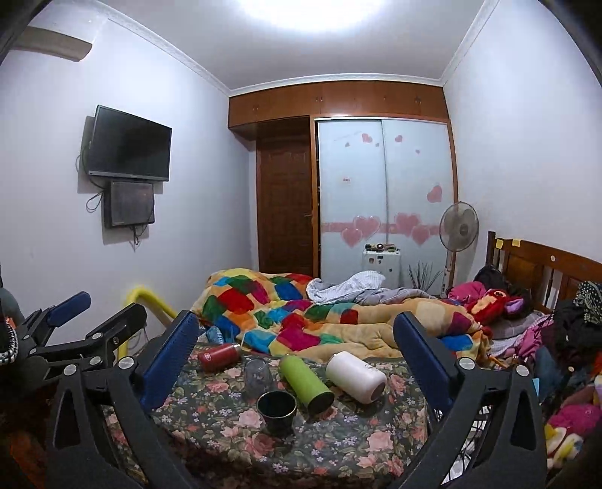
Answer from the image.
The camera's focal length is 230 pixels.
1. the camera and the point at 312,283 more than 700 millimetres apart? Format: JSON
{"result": true}
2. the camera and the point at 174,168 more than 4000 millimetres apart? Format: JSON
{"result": false}
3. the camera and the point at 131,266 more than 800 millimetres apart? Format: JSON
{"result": true}
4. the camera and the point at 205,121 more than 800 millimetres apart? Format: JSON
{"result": true}
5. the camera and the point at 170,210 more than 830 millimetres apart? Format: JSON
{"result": true}
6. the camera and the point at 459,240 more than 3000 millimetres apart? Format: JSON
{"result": false}
